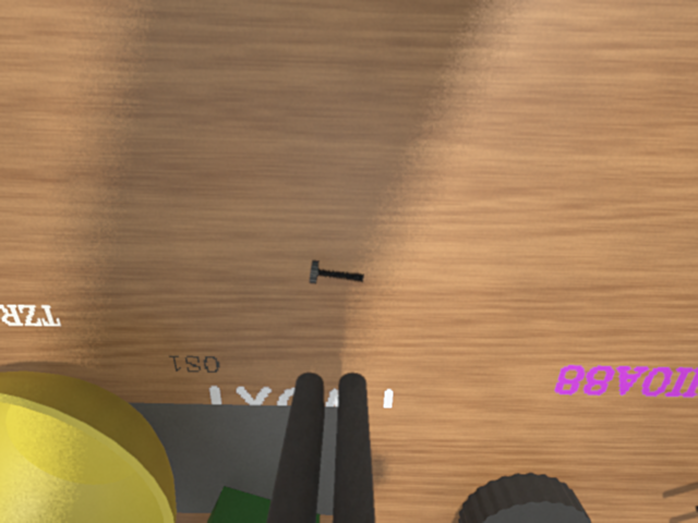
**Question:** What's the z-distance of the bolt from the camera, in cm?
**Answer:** around 10.4 cm

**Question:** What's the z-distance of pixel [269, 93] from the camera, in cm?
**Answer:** around 9.0 cm

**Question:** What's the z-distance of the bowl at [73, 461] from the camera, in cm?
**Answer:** around 13.4 cm

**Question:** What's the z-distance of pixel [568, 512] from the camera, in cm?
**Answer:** around 13.4 cm

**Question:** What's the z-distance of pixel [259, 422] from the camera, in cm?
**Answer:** around 13.2 cm

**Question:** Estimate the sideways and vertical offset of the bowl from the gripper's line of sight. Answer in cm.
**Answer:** 10.1 cm to the left / 5.4 cm down

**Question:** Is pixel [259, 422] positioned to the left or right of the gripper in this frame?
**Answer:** left

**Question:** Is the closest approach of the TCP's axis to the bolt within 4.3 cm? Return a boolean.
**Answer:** true

